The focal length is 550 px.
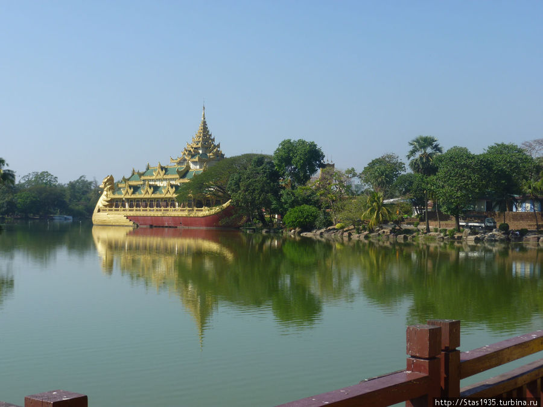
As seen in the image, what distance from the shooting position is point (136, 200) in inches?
2394

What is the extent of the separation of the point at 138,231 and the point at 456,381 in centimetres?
4871

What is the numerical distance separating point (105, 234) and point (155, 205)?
13.6 m

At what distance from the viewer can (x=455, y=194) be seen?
114 feet

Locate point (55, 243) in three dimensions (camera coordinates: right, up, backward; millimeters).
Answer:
(-12959, -2422, -32844)

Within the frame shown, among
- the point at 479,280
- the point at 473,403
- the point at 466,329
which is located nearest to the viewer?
the point at 473,403

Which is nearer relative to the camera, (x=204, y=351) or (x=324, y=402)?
(x=324, y=402)

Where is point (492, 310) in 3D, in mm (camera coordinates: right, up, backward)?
(5129, -2484, -12750)

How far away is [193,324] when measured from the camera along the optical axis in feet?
36.6

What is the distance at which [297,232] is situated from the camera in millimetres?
42844

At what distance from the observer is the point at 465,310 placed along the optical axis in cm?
1274

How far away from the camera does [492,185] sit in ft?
118

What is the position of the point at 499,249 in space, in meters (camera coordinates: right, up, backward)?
(11.98, -2.41, -28.83)

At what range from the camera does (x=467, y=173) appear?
3503 centimetres

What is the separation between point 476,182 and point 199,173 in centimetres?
2888

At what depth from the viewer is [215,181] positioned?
49.8 meters

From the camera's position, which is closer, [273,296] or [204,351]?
[204,351]

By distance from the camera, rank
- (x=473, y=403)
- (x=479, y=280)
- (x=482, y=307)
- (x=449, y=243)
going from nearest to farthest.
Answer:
(x=473, y=403) < (x=482, y=307) < (x=479, y=280) < (x=449, y=243)

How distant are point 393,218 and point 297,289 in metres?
24.8

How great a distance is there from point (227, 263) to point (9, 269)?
807 centimetres

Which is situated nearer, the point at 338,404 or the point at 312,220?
the point at 338,404

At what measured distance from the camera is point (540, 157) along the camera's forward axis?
4181 centimetres

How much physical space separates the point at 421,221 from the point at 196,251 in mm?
21894
